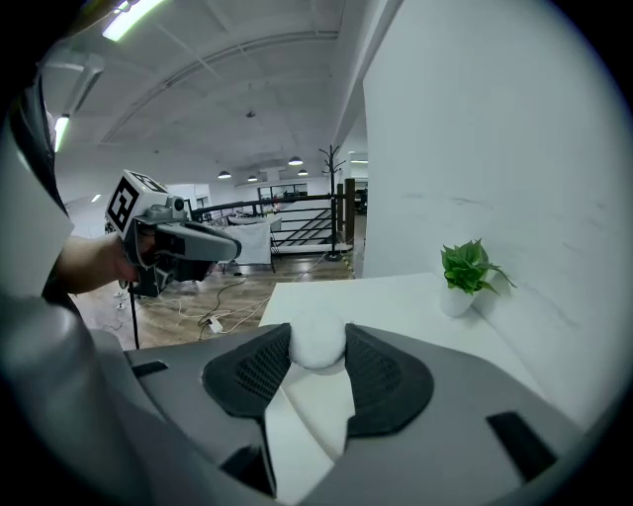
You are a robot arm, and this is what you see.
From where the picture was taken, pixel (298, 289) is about 0.492 m away.
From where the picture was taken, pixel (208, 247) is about 0.153 m away.
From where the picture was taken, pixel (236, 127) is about 3.137 m away.
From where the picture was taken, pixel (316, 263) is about 2.431 m away.
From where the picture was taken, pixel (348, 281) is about 0.520 m away.
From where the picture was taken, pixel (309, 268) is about 2.289 m away.
